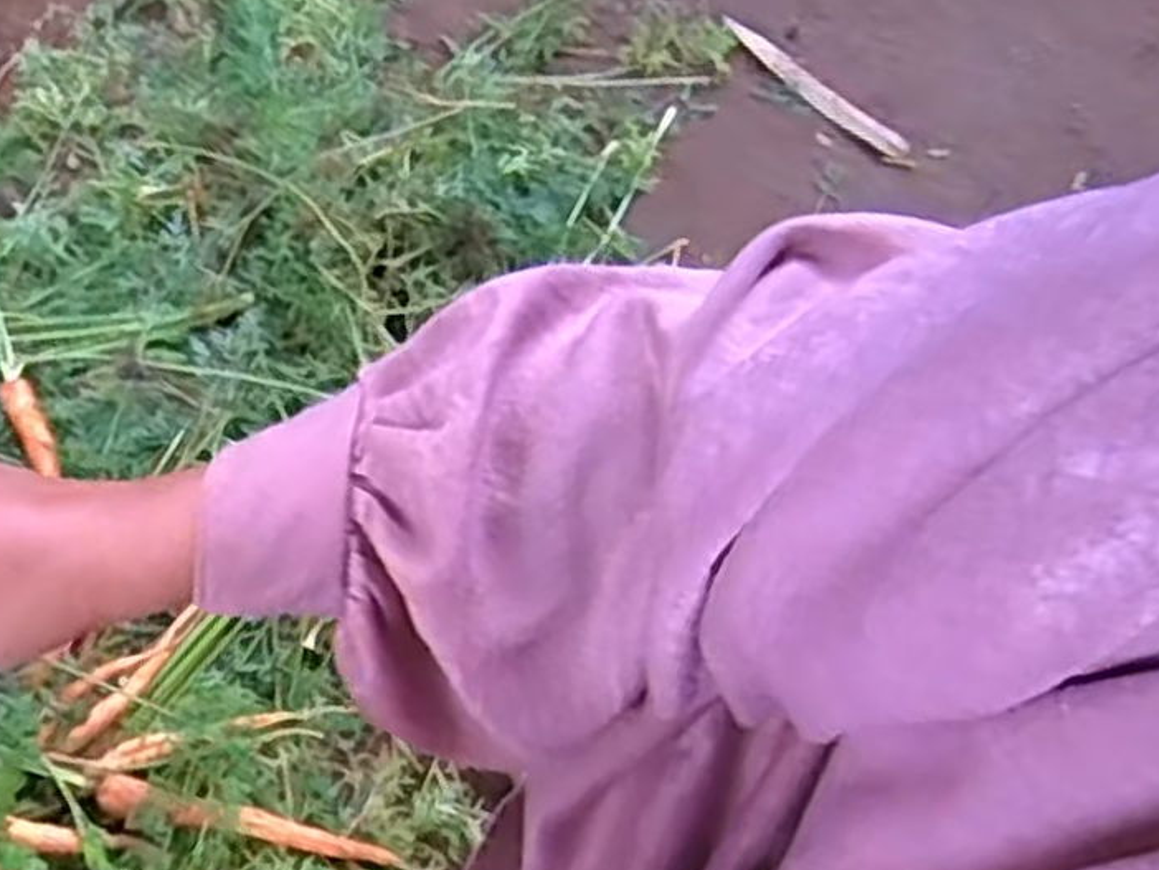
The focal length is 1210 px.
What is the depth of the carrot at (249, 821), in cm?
74.1
